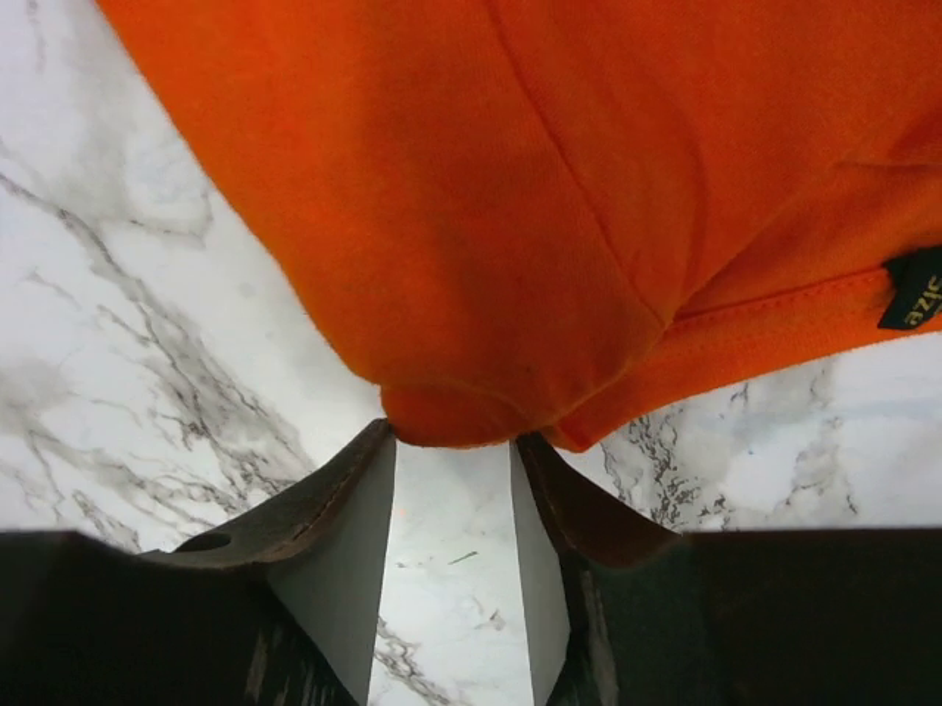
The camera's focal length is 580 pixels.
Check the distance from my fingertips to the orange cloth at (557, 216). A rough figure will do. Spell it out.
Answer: Seven centimetres
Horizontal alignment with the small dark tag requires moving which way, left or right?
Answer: Right
